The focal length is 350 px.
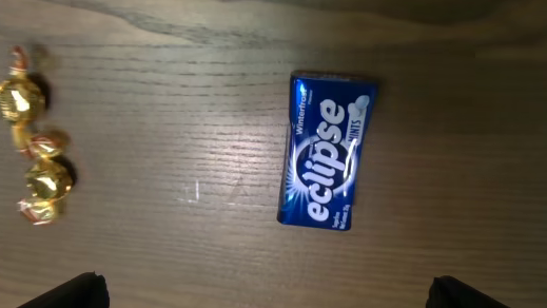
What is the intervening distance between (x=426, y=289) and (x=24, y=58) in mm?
258

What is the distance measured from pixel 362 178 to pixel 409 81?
5.5 cm

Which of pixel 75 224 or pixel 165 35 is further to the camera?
pixel 75 224

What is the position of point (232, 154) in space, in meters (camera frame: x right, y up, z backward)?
(-0.023, 0.000, -0.190)

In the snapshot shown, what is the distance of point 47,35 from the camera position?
177mm

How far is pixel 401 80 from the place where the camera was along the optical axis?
172 mm

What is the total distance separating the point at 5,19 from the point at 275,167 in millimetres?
157

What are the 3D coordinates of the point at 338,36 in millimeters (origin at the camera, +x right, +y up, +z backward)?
(31, 56, -168)

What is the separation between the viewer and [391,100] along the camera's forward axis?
0.175 metres

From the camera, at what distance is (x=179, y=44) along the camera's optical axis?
0.174 meters

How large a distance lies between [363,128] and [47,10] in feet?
0.541

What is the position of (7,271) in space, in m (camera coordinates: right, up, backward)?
(-0.181, -0.080, -0.228)

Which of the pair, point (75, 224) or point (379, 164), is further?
point (75, 224)

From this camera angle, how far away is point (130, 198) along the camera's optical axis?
0.204 metres

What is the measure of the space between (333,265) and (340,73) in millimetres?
114

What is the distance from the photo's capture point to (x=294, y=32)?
0.553ft

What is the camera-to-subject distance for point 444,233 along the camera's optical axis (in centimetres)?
19.6

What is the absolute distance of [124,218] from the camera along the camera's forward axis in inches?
8.21

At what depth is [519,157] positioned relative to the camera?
0.590ft

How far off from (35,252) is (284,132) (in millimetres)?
183

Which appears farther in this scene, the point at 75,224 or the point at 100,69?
the point at 75,224
